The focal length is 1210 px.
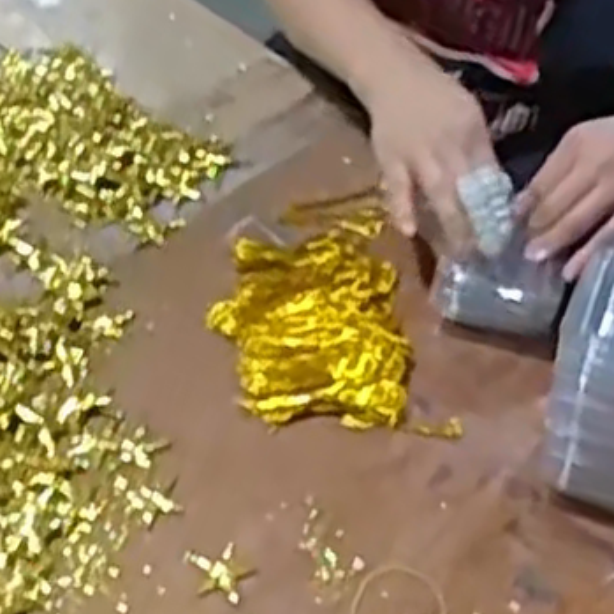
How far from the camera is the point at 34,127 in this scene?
2.909ft

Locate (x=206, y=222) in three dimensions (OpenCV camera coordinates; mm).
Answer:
(-71, -60, 862)

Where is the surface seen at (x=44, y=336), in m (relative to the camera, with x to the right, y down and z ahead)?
(-0.165, 0.019, 0.761)

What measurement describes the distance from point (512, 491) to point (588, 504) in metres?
0.045

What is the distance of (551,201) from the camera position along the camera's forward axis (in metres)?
0.772

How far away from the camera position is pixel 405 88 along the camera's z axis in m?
0.809

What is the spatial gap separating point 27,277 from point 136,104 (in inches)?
7.94

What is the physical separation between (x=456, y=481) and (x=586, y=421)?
102 millimetres

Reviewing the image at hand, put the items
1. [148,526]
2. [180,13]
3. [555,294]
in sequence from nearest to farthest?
[148,526], [555,294], [180,13]

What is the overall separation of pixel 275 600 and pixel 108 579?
9.3cm

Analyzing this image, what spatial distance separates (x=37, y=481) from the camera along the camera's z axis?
2.286 feet

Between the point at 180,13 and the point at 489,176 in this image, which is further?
the point at 180,13

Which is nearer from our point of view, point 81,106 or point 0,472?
point 0,472

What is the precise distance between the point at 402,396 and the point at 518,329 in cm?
9.4

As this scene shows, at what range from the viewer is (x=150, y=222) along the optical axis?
0.849 meters

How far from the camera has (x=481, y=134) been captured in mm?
793

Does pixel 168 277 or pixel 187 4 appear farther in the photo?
pixel 187 4

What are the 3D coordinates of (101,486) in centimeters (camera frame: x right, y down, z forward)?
(-12.0, 10.5, 70.7)

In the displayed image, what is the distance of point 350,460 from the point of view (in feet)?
2.378

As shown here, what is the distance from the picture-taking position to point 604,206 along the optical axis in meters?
0.766

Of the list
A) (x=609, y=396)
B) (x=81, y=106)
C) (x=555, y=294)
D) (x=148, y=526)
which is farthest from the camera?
(x=81, y=106)

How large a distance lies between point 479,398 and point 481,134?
17.4cm

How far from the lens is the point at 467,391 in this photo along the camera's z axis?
767 mm
